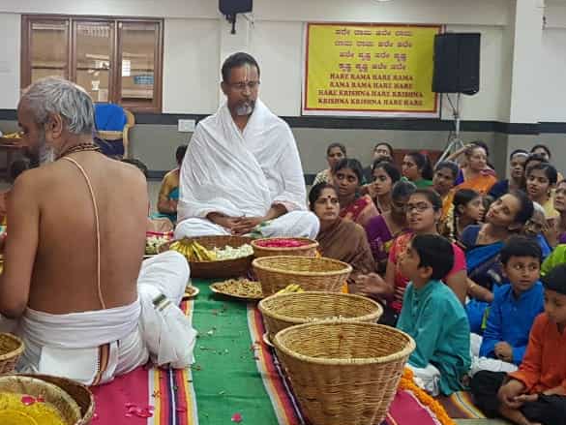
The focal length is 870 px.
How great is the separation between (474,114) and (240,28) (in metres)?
3.47

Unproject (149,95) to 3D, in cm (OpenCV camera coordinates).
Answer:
(-181, -159, 1158)

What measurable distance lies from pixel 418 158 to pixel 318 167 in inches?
171

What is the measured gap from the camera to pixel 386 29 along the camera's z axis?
11830 millimetres

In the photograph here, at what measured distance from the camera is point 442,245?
3857 mm

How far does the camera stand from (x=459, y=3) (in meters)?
11.9

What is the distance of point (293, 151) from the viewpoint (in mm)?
5445

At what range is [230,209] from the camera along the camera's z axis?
5275mm

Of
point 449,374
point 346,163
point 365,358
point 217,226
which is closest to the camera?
point 365,358

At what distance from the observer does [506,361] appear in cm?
433

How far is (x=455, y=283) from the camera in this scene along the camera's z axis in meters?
4.23

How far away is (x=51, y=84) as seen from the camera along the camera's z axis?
2.60m

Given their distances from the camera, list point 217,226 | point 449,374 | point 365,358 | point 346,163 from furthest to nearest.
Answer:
point 346,163, point 217,226, point 449,374, point 365,358

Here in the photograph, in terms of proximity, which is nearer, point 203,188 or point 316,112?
point 203,188

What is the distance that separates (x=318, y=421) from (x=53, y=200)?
1.00 m

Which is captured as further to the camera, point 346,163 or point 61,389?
point 346,163

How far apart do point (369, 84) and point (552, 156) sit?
8.94 ft

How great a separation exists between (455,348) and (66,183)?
2.13 m

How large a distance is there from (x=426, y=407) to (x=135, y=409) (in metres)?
0.93

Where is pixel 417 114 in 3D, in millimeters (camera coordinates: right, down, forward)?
(1823, -1345, 12099)

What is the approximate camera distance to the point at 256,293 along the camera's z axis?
3899 mm

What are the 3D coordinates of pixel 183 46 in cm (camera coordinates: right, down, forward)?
(-134, -222, 1149)

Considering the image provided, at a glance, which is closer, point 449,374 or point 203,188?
point 449,374
